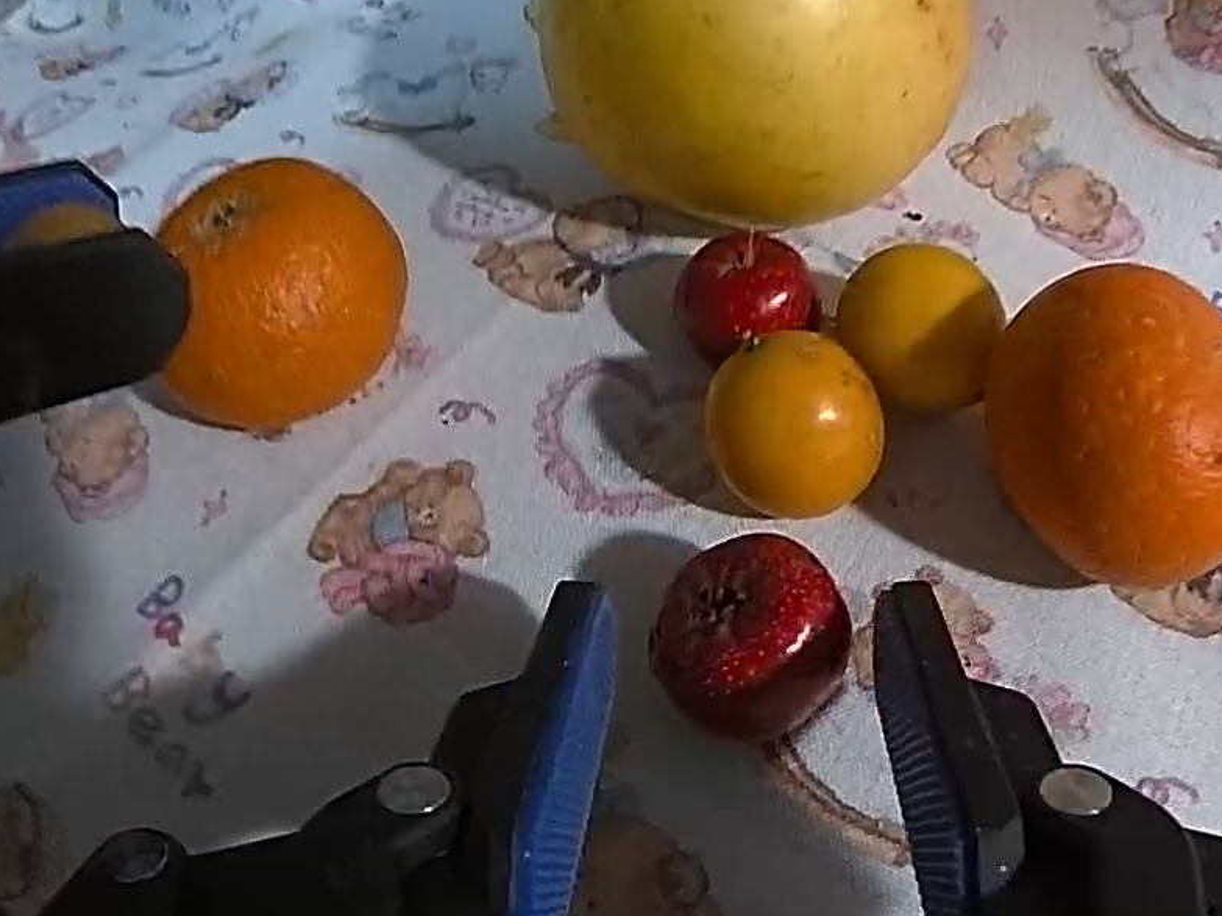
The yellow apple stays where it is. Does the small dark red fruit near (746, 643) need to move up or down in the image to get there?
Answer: up
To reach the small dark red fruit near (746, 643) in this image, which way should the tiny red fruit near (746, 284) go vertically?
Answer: down
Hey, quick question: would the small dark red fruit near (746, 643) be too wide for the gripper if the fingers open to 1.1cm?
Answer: yes
